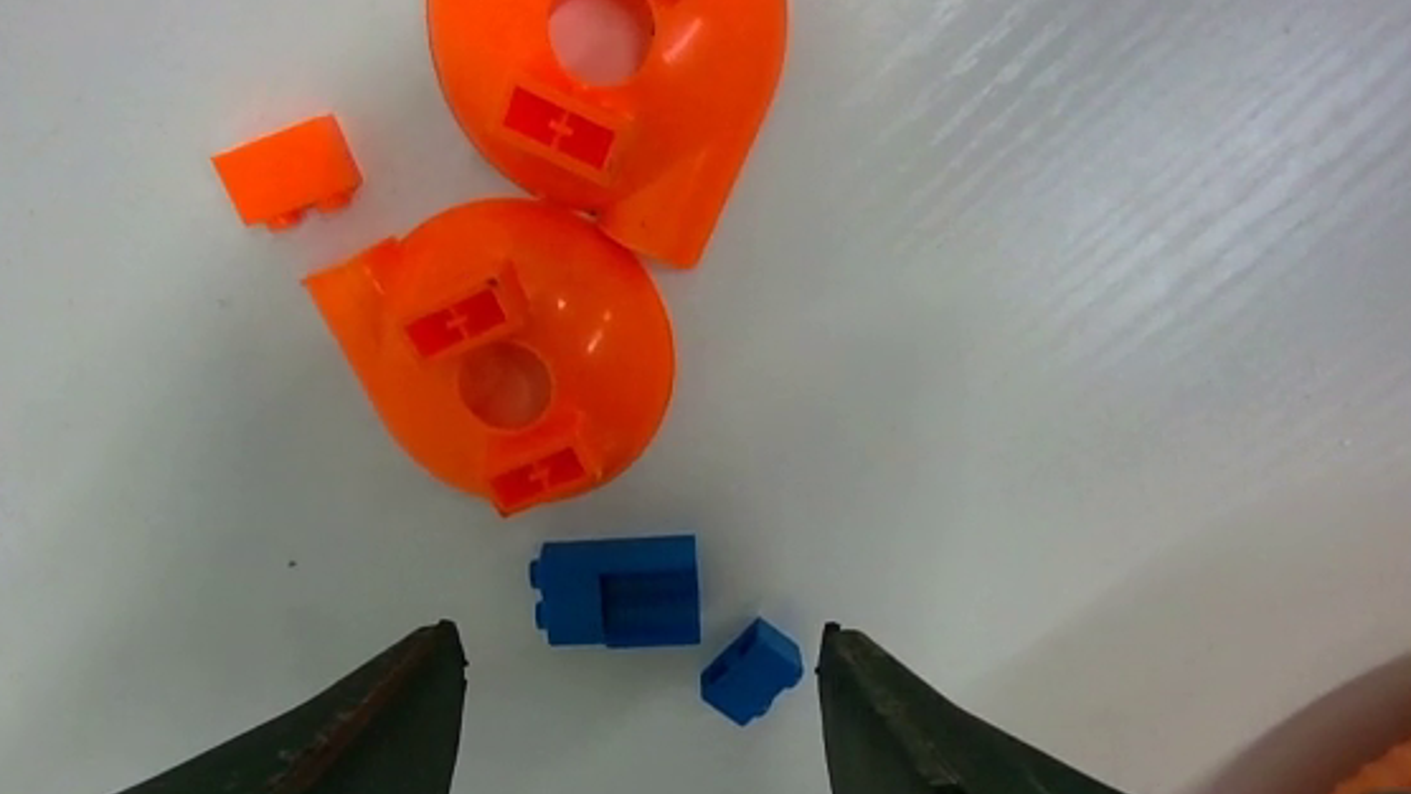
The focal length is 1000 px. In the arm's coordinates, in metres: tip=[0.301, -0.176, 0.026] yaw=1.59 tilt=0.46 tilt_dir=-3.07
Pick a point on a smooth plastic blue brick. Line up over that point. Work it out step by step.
Smooth plastic blue brick: pixel (760, 663)
Going straight down, the gripper lands at: (643, 596)
Gap right in the image ≈ 0.020 m
Gap up in the image ≈ -0.012 m
Image right, in the arm's axes = (cos(yaw), sin(yaw)) = (cos(1.59), sin(1.59)) = (-0.019, 1.000)
Image up, in the arm's axes = (-sin(yaw), cos(yaw)) = (-1.000, -0.019)
Move = gap right · image right + gap up · image up = 0.020 · (-0.019, 1.000) + (-0.012) · (-1.000, -0.019) = (0.012, 0.020) m
Target = tip + move = (0.301, -0.176) + (0.012, 0.020) = (0.313, -0.156) m
Distance to move = √(0.012² + 0.020²) = 0.023 m
Lined up before the move (within 0.02 m)? 0.023 ≥ 0.02, so no
